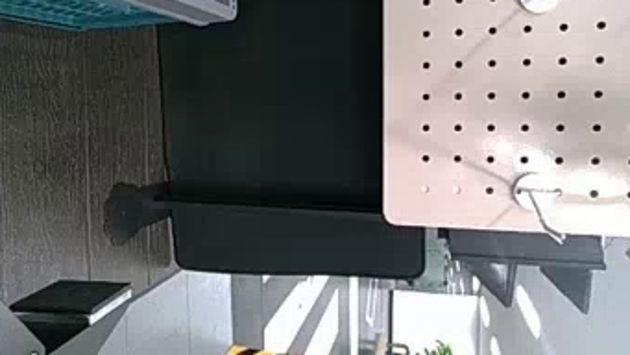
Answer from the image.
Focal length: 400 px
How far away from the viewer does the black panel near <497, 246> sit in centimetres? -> 180.9 centimeters
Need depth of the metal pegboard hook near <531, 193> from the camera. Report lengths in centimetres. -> 34.2 centimeters
